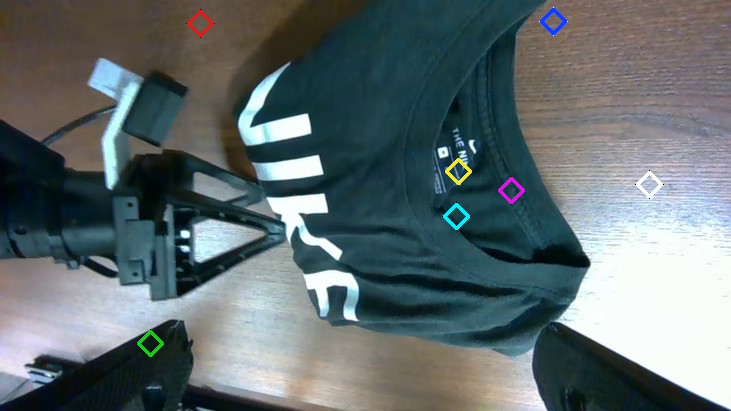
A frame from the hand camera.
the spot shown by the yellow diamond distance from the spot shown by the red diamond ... 247 mm
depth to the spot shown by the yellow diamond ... 255 mm
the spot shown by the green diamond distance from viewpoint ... 78 mm
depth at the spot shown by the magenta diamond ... 256 mm
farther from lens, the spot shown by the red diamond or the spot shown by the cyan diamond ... The spot shown by the red diamond
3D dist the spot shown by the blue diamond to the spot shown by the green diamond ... 271 mm
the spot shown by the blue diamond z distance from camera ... 234 mm
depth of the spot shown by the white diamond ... 246 mm
